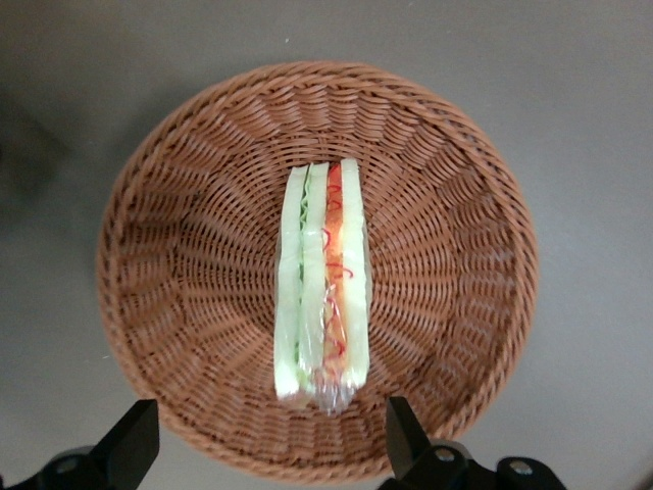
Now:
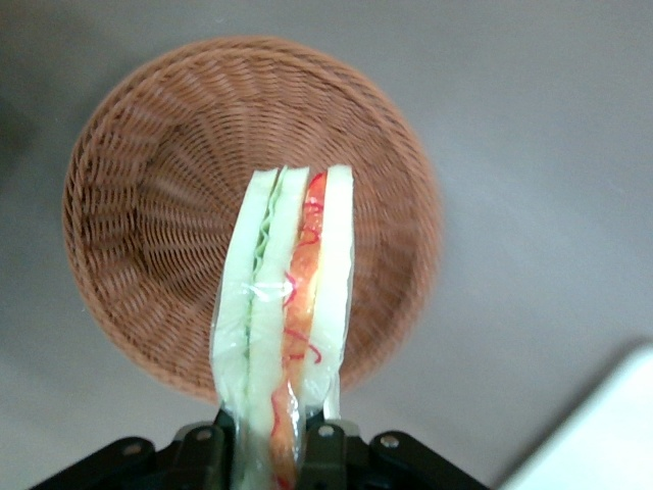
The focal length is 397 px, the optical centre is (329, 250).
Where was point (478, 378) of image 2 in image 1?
[546, 447]
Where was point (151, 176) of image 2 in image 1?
[197, 210]
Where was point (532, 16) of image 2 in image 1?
[637, 51]
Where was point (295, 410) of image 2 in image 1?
moved
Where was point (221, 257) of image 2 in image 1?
[271, 306]
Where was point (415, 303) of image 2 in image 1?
[498, 371]
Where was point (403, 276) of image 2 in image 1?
[481, 336]
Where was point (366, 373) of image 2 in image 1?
hidden
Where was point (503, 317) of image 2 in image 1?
[579, 381]
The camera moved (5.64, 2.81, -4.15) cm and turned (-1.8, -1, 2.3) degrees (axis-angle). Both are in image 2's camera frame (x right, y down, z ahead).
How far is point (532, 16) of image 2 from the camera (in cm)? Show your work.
In image 1: (637, 51)
Lens distortion: small
With the camera's turn undone = (637, 51) rotated by (1.8, 1, -2.3) degrees = (645, 19)
Parallax in x = 645 - 532 = 113 px
Pixels from centre = 645 - 329 = 316 px
Depth = (focal length * move right - pixels from centre * move ahead) / parallax = (397 * 5.64 - 316 * (-4.15)) / 113 = (2239.08 - (-1311.4)) / 113 = 3550.48 / 113 = 31.4 cm
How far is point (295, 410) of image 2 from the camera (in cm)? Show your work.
In image 1: it moved, so can't triangulate
Estimated depth: about 12.3 cm
